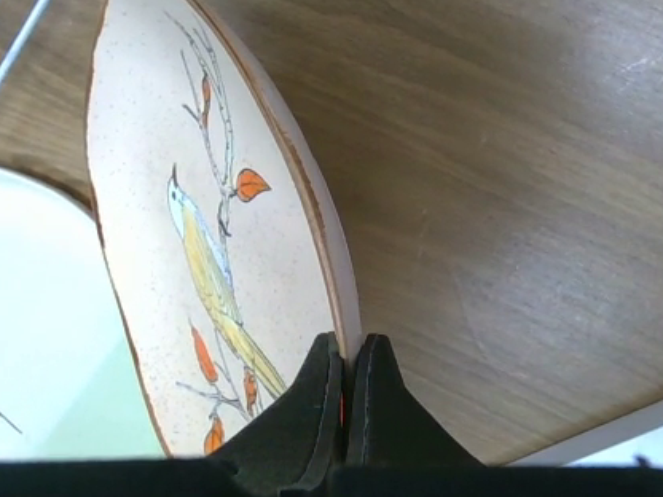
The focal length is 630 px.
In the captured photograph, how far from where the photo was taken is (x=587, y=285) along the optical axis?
0.258 meters

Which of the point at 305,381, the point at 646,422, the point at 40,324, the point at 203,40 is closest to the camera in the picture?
the point at 305,381

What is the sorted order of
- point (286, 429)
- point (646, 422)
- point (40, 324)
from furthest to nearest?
point (40, 324), point (646, 422), point (286, 429)

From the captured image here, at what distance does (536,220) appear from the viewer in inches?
10.15

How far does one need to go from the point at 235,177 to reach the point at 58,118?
0.550 feet

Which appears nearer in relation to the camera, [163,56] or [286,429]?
[286,429]

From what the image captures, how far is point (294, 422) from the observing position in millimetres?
93

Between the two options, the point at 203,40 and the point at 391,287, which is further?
the point at 391,287

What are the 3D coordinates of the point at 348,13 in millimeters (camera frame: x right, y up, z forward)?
(7, 96, 259)

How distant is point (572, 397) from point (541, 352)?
26 millimetres

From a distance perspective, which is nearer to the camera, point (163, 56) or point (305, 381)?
point (305, 381)

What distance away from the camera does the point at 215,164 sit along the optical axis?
0.667 ft

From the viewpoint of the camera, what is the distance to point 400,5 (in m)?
0.252

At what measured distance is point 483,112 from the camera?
0.253 m

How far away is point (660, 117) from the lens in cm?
23.2

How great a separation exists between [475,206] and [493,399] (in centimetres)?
9.2

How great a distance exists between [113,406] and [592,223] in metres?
0.266

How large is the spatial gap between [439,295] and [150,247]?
127mm

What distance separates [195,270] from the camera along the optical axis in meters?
0.246

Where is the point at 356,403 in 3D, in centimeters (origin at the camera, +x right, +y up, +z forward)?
(0.4, -2.5, 10.2)

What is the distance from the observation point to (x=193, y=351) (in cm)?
26.9

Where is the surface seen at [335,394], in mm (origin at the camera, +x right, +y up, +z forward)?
(1, -25, 106)

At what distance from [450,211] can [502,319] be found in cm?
5.4
